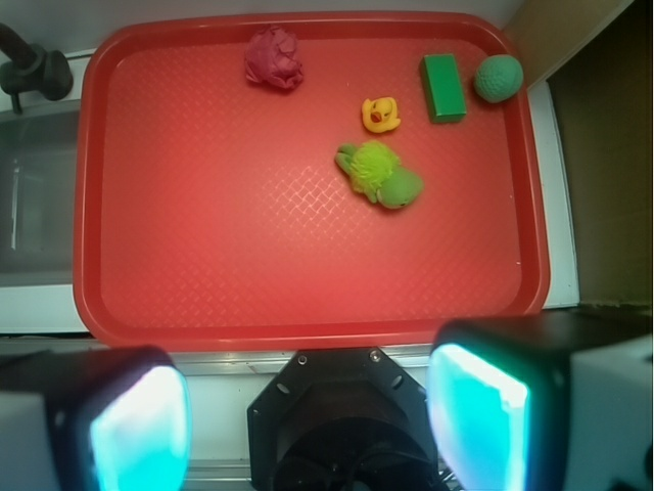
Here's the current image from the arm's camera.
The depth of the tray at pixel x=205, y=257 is 0.298 m.
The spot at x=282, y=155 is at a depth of 0.308 m.
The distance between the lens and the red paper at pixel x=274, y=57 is 0.297 m.
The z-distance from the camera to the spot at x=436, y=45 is 0.322 m.
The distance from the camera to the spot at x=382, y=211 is 0.303 m.
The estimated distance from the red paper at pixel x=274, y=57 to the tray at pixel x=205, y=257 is 0.189 m.
